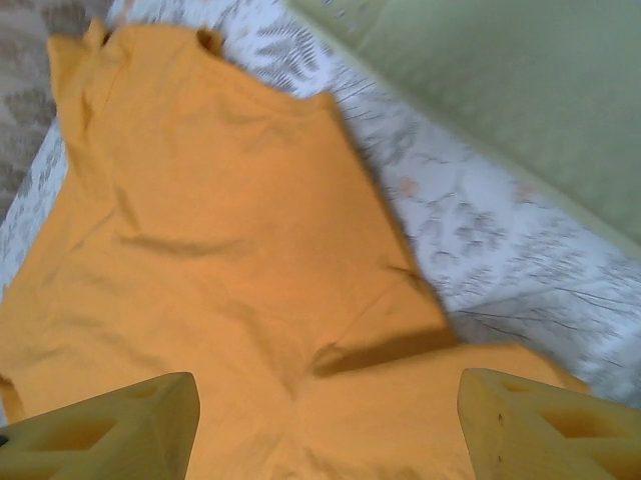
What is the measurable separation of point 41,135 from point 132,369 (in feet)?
1.447

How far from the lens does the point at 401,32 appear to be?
0.292 meters

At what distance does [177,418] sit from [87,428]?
17mm

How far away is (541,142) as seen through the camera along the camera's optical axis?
0.236 meters

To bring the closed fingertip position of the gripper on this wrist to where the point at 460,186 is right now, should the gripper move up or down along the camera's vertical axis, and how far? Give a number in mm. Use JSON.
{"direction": "up", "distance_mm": 71}

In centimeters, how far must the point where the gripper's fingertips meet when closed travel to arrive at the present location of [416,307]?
18.4

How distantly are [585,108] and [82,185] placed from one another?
560mm

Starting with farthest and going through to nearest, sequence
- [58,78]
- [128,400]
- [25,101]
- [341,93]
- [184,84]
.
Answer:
[25,101] > [58,78] > [184,84] > [341,93] > [128,400]

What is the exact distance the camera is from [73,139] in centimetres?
50.1

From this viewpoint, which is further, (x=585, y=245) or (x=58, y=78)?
(x=58, y=78)

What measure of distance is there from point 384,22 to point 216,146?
19.3 cm

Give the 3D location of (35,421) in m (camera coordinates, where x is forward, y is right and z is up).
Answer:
(0.068, -0.051, -0.032)

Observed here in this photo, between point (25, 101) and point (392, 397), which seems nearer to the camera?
point (392, 397)

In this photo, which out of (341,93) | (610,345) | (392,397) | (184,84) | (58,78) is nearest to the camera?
(610,345)

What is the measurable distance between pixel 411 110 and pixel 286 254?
0.151 m

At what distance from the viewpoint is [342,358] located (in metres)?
0.291

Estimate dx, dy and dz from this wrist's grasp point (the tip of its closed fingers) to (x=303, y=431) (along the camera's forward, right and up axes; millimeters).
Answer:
(206, -16, -112)

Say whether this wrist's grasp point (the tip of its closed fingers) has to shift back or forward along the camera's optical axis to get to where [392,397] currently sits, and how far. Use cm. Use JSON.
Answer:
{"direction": "forward", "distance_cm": 16.7}

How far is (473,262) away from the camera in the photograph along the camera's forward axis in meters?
0.253

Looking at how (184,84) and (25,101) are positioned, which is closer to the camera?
(184,84)

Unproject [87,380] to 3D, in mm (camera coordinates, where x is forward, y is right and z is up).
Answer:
(486, -296, -177)

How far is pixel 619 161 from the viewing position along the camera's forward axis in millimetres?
214

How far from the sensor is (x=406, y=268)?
273 millimetres

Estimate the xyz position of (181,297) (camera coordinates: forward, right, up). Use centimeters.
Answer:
(39.9, -14.5, -5.9)

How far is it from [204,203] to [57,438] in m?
0.340

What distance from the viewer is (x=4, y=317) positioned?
0.634 m

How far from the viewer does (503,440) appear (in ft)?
0.238
